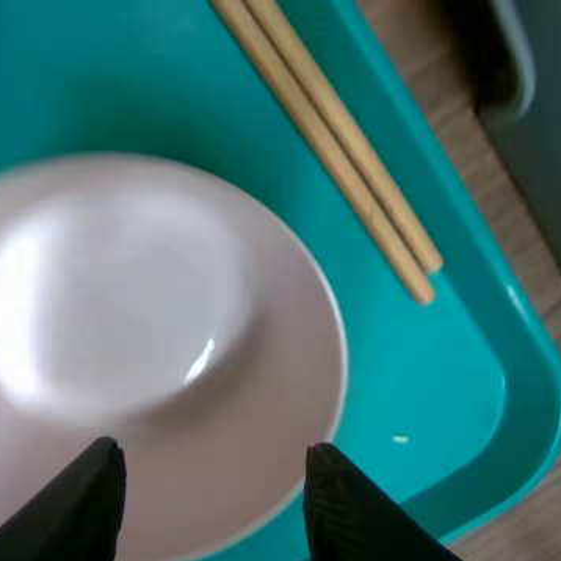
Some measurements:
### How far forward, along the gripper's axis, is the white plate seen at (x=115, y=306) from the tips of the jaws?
7.5 cm

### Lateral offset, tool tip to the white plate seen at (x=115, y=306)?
left by 3.2 cm

